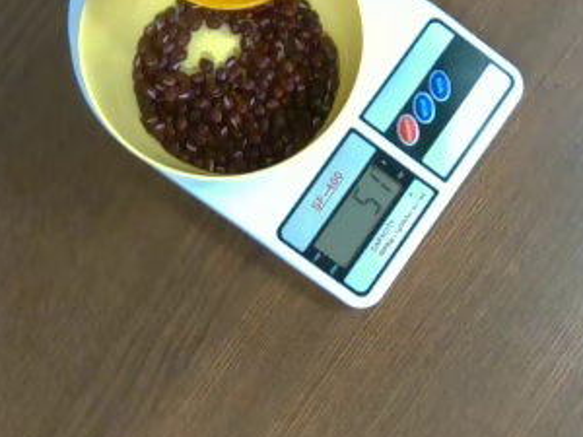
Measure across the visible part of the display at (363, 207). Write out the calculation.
True size ≈ 5.2 cm
Edge pixels: (329, 258), (388, 173)
Size in the image = √((388 − 329)² + (258 − 173)²) = 103 px
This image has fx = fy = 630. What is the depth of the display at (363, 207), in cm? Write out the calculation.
Depth = focal length × true size / size in the image = 630 × 5.2 / 103 = 31.8 cm
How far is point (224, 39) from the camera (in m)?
0.302
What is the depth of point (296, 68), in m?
0.300
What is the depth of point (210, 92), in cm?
29.8
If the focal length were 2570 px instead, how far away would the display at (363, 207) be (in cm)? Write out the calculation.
Depth = focal length × true size / size in the image = 2570 × 5.2 / 103 = 129.7 cm
